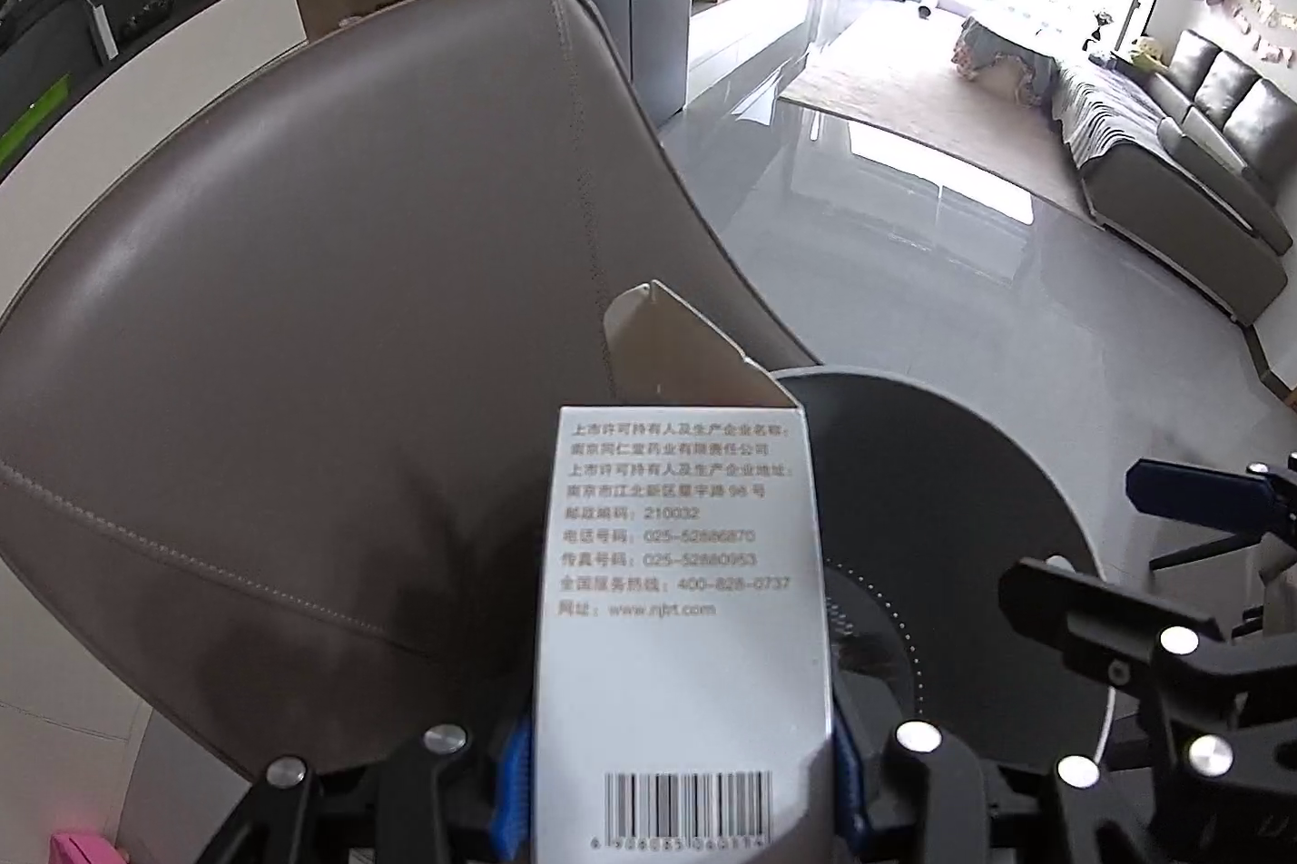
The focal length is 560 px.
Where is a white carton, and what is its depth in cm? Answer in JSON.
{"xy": [681, 747], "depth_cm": 8.3}
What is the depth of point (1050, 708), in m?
0.192
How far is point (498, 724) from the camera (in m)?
0.084
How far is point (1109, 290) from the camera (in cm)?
141.0
